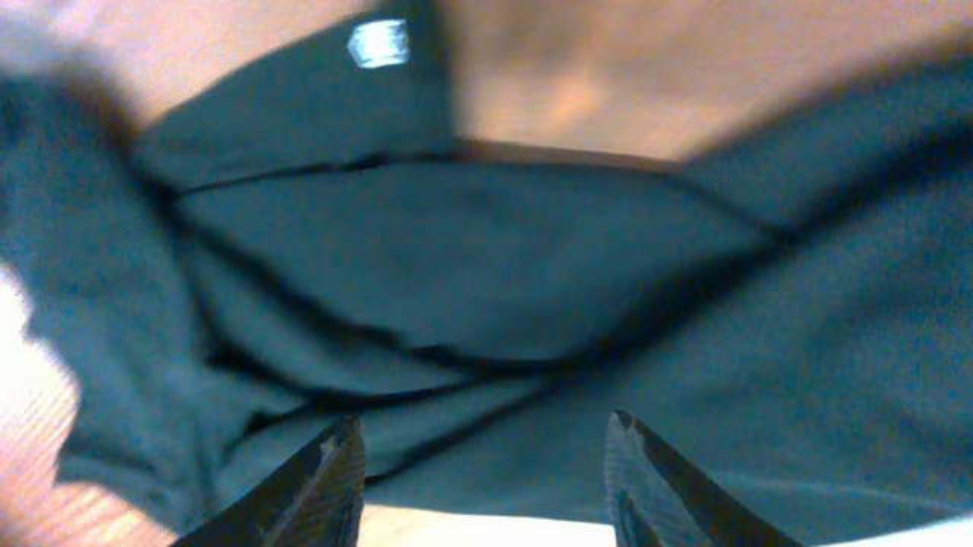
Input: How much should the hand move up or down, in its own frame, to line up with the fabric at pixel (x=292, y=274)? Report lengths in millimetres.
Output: Move 33 mm down.
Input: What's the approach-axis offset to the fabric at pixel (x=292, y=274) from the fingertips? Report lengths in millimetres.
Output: That'd be 153 mm.
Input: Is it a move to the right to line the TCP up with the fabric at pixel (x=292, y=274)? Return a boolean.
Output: False
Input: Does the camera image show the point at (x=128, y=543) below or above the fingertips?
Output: The point at (x=128, y=543) appears below the fingertips in the camera image.
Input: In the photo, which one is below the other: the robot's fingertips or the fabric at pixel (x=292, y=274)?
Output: In the photo, the robot's fingertips are below the fabric at pixel (x=292, y=274).
